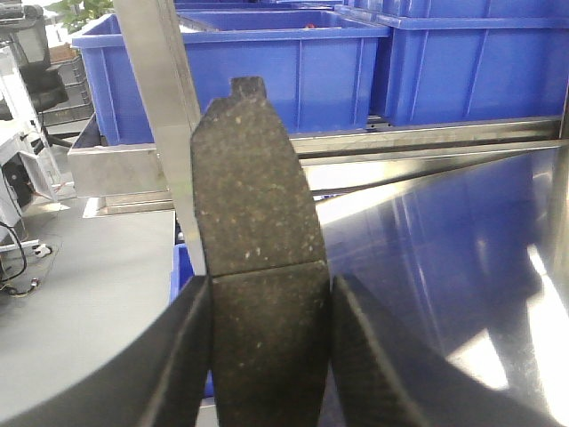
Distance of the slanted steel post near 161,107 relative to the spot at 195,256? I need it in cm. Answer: About 21.8 cm, straight-line.
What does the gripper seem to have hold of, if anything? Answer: It seems to be holding a long, dark brown object with a narrow tip at the top.
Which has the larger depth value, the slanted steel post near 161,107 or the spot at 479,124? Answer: The spot at 479,124 is the more distant one.
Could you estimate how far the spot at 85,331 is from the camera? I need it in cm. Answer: I'd estimate 163.9 cm.
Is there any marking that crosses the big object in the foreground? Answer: Yes, a thin, lighter line runs across its lower part.
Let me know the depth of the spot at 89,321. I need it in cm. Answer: About 168.1 cm from the camera.
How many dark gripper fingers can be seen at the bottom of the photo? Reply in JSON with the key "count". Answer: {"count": 2}
